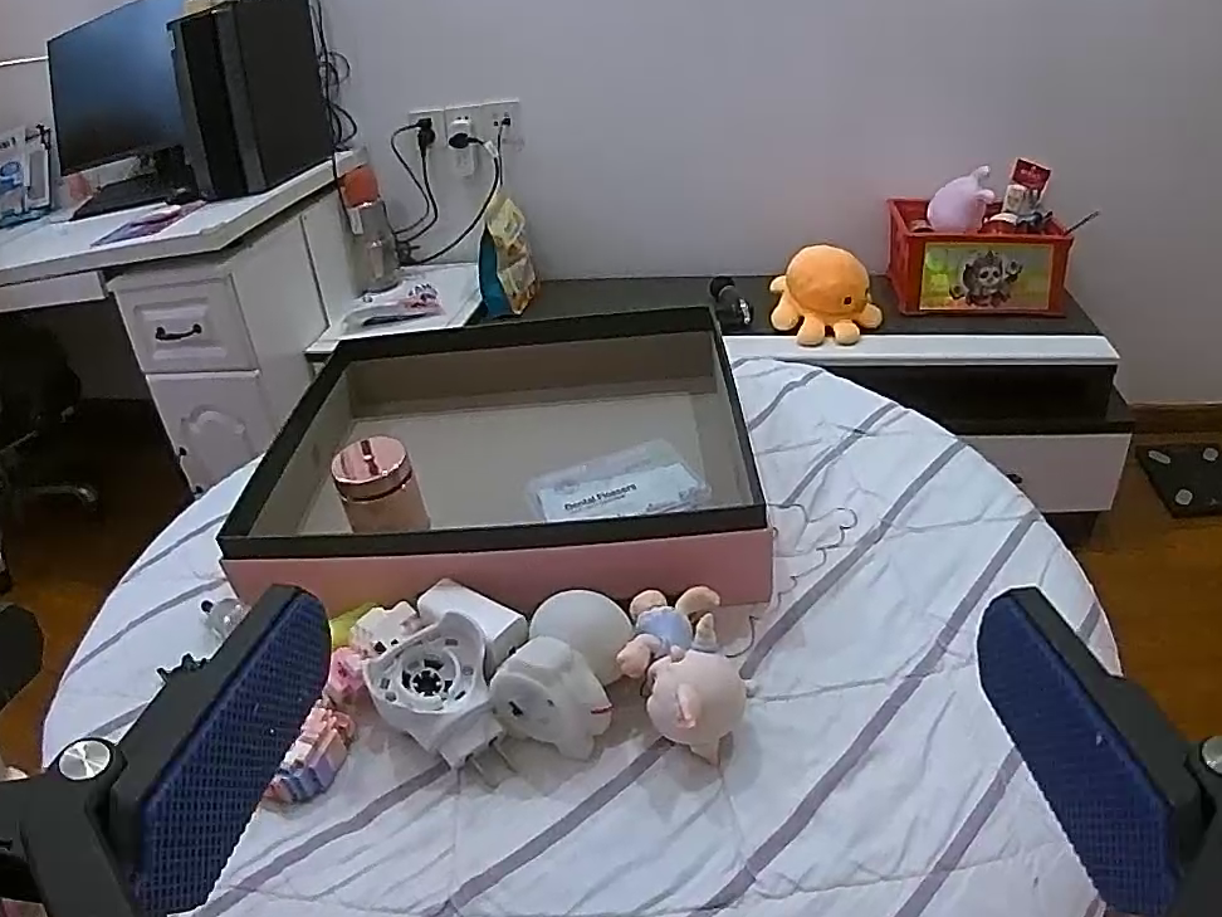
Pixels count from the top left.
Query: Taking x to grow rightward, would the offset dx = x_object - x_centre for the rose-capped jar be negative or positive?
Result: Negative.
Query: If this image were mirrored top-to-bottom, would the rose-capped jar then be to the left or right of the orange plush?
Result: Left.
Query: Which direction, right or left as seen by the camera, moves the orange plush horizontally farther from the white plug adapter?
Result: Right.
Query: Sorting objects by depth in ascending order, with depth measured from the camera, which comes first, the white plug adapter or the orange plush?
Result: The white plug adapter.
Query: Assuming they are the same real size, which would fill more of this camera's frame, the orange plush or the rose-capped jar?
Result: The rose-capped jar.
